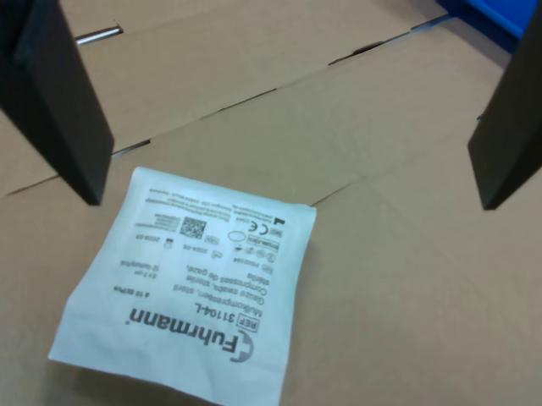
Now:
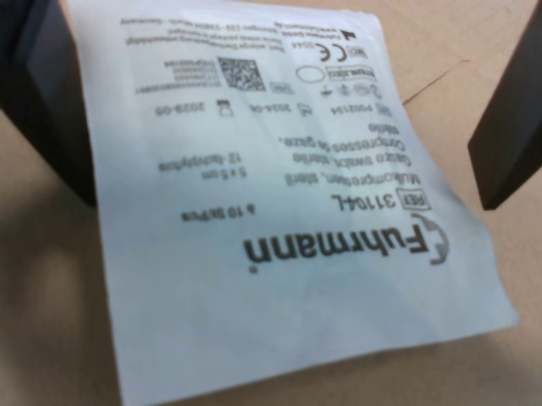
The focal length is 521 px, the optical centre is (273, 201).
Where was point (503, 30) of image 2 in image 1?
[404, 156]
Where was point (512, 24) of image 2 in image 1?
[412, 152]
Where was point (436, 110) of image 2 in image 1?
[340, 209]
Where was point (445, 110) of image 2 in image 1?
[346, 210]
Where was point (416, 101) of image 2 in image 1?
[329, 202]
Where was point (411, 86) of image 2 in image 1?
[328, 192]
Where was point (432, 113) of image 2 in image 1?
[337, 211]
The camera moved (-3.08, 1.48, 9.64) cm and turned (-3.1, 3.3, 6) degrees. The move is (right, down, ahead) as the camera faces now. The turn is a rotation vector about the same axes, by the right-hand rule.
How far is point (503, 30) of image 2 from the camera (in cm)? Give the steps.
Same point in image 1: (404, 156)
Lens distortion: small
Without the rotation = (404, 156) rotated by (3.1, -3.3, -6) degrees = (367, 116)
Disparity in x = 367 - 503 = -136 px
Pixels from centre = 367 - 273 = 94 px
Depth = (focal length * move right - pixels from centre * move ahead) / disparity = (521 * (-3.08) - 94 * 9.64) / (-136) = (-1604.68 - 906.16) / (-136) = -2510.84 / (-136) = 18.5 cm
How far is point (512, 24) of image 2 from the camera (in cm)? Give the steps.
Same point in image 1: (412, 152)
Lens distortion: small
Without the rotation = (412, 152) rotated by (3.1, -3.3, -6) degrees = (374, 112)
Disparity in x = 374 - 512 = -138 px
Pixels from centre = 374 - 273 = 101 px
Depth = (focal length * move right - pixels from centre * move ahead) / disparity = (521 * (-3.08) - 101 * 9.64) / (-138) = (-1604.68 - 973.64) / (-138) = -2578.32 / (-138) = 18.7 cm
